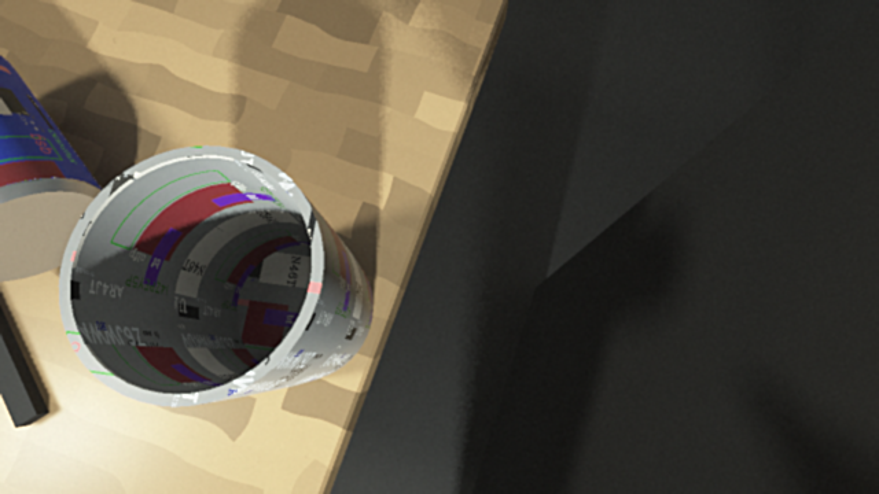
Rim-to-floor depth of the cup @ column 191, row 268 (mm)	117
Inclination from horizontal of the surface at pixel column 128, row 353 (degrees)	90
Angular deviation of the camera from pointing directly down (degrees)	13
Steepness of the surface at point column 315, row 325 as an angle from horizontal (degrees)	90
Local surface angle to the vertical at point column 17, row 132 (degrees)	34
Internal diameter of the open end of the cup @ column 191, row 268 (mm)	75
